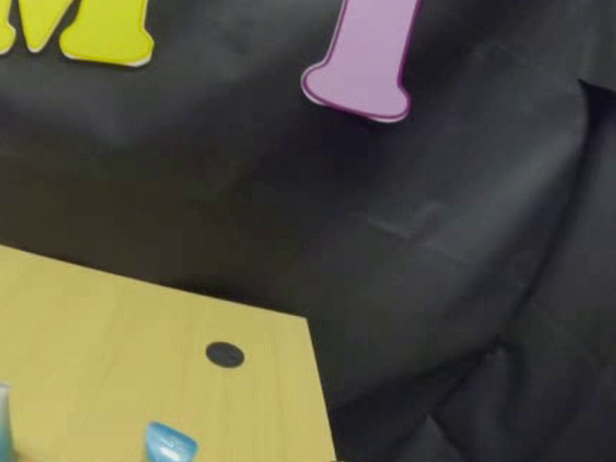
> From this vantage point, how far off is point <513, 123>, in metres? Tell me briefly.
The distance from the camera to point <513, 123> is 0.72 metres.
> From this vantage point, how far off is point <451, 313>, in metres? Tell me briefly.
The distance from the camera to point <451, 313> is 0.84 metres.
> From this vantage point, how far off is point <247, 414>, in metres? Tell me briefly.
The distance from the camera to point <247, 414> is 0.53 metres.
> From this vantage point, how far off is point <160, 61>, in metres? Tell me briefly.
The distance from the camera to point <160, 61> is 0.61 metres.
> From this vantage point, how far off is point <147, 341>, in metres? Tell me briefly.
The distance from the camera to point <147, 341> is 0.61 metres.
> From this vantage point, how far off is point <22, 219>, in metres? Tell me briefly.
The distance from the camera to point <22, 219> is 0.69 metres.
